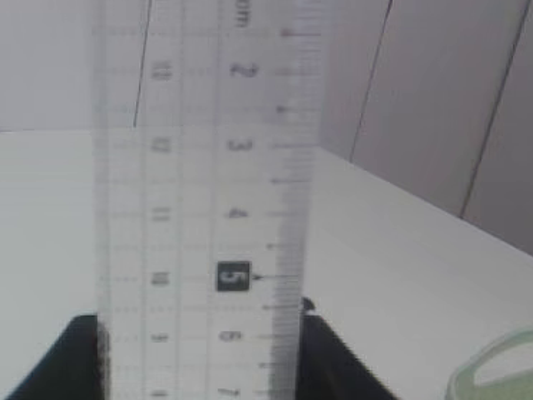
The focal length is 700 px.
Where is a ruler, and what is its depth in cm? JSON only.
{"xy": [205, 207], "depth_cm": 10.3}
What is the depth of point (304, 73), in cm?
9.7
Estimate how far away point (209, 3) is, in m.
0.093
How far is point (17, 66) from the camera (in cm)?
79.5
